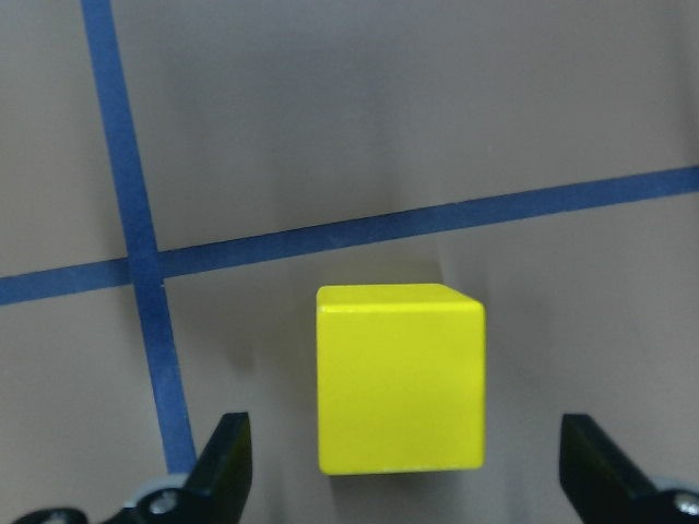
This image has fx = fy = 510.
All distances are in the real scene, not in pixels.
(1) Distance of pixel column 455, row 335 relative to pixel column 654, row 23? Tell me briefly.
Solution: About 14.8 cm.
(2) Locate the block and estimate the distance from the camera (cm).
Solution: column 401, row 377, 14.4 cm
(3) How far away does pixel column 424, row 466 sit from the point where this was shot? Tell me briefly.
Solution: Close to 14.6 cm.
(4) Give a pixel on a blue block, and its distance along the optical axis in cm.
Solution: I don't see a blue block.
